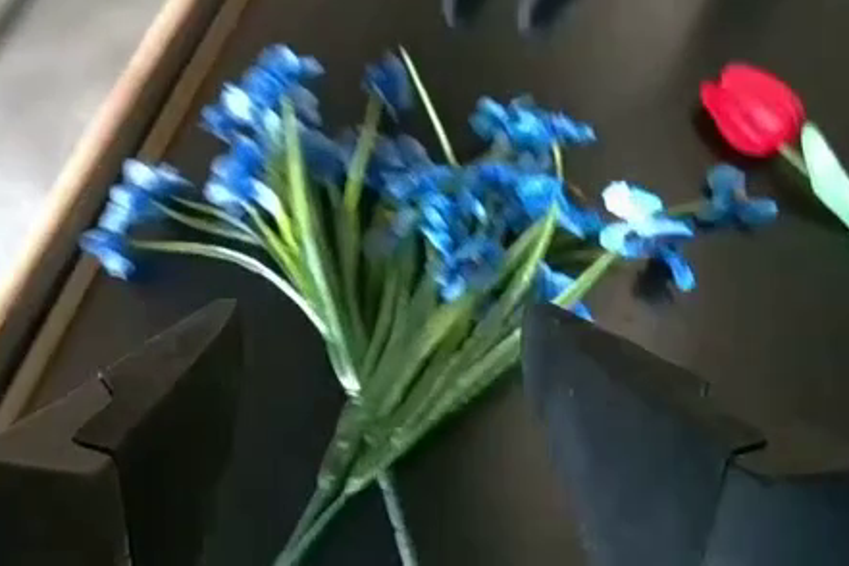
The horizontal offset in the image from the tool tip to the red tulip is 20 centimeters right.
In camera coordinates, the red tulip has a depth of 31 centimeters.
